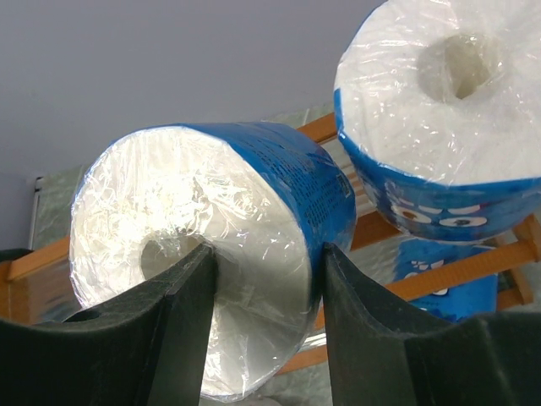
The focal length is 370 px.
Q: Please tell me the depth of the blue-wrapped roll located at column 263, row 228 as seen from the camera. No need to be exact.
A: 127 mm
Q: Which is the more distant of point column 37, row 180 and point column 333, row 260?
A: Point column 37, row 180
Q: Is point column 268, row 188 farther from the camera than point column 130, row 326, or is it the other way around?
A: Point column 268, row 188
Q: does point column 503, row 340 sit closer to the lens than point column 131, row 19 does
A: Yes
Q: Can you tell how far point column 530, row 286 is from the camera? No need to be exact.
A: 415 mm
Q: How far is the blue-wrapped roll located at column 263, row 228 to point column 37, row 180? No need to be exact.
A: 910 mm
